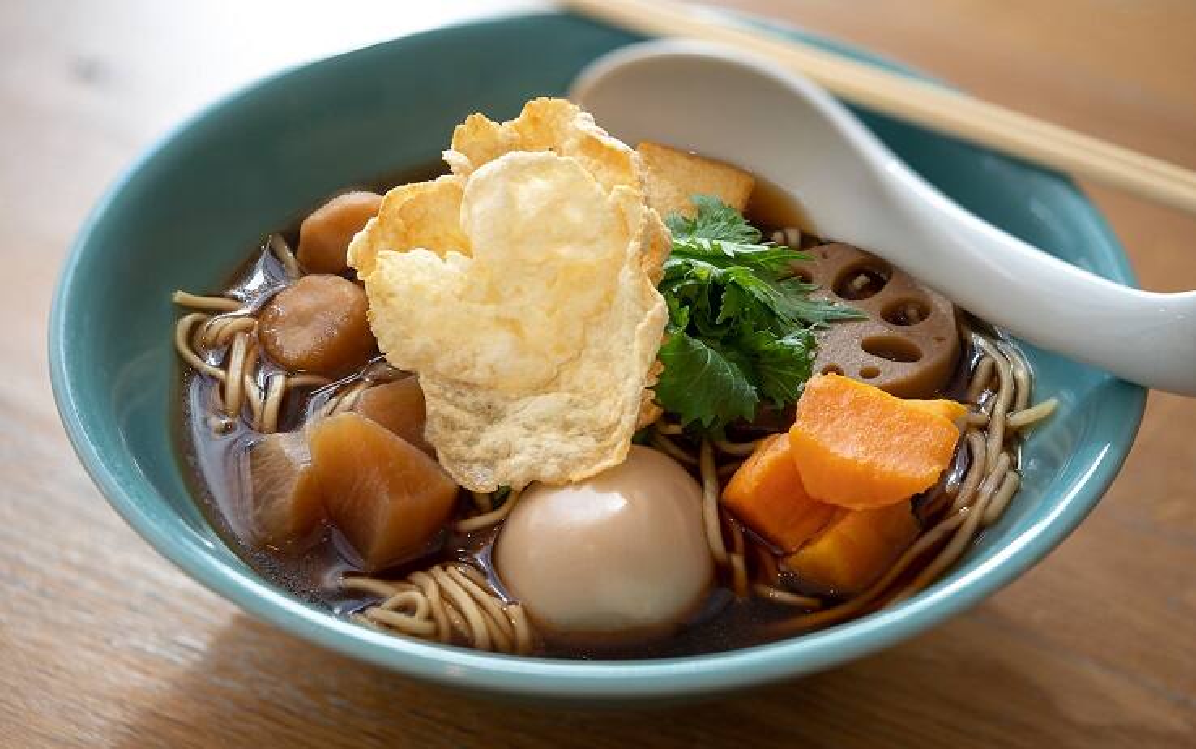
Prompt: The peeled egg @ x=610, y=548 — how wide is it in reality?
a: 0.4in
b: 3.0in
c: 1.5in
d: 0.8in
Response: c: 1.5in

